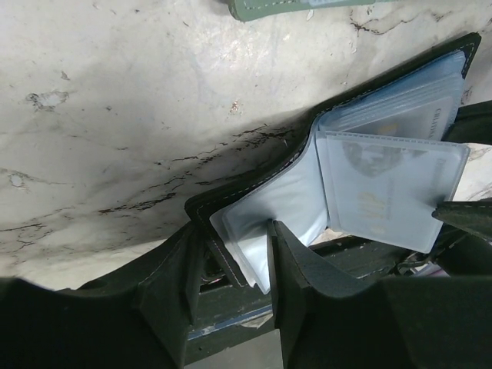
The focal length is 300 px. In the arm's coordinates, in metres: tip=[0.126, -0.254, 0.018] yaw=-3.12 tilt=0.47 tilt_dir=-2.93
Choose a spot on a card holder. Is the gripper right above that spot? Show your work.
Card holder: at (204, 205)
Spot straight below the gripper: (234, 226)
Offset right in the image ~ -0.014 m
Offset up in the image ~ 0.027 m
Image right, in the arm's axes = (cos(yaw), sin(yaw)) = (cos(-3.12), sin(-3.12)) = (-1.000, -0.022)
Image up, in the arm's axes = (-sin(yaw), cos(yaw)) = (0.022, -1.000)
Move = offset right * image right + offset up * image up = -0.014 * (-1.000, -0.022) + 0.027 * (0.022, -1.000) = (0.015, -0.027) m
New position = tip + move = (0.126, -0.254) + (0.015, -0.027) = (0.141, -0.281) m
Distance to move = sqrt(0.015**2 + (-0.027)**2) = 0.031 m
Lined up (within 0.02 m)? 0.031 >= 0.02, so no
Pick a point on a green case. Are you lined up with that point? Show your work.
Green case: at (244, 11)
Spot straight below the gripper: (234, 226)
Offset right in the image ~ 0.005 m
Offset up in the image ~ 0.096 m
Image right, in the arm's axes = (cos(yaw), sin(yaw)) = (cos(-3.12), sin(-3.12)) = (-1.000, -0.022)
Image up, in the arm's axes = (-sin(yaw), cos(yaw)) = (0.022, -1.000)
Move = offset right * image right + offset up * image up = 0.005 * (-1.000, -0.022) + 0.096 * (0.022, -1.000) = (-0.003, -0.096) m
New position = tip + move = (0.126, -0.254) + (-0.003, -0.096) = (0.123, -0.350) m
Distance to move = sqrt((-0.003)**2 + (-0.096)**2) = 0.096 m
Lined up (within 0.02 m)? 0.096 >= 0.02, so no
